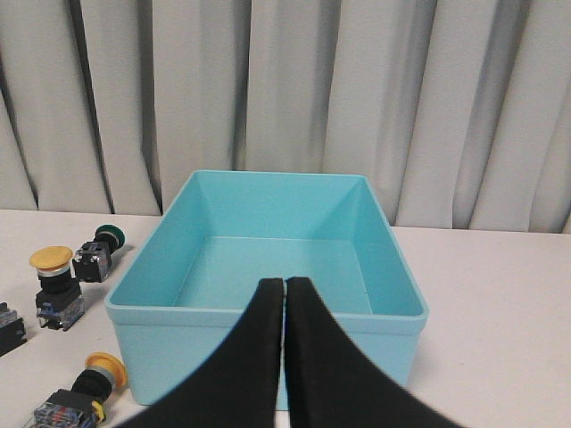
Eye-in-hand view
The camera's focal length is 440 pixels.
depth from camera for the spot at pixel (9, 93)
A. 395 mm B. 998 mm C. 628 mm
C
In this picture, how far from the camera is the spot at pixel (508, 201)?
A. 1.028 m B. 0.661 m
B
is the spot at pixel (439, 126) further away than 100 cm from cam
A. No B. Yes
A
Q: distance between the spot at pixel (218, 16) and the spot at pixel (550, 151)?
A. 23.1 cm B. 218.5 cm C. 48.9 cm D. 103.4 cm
C
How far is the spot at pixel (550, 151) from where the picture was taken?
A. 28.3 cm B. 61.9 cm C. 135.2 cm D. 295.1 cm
B
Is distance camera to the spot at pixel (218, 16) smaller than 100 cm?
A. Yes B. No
A
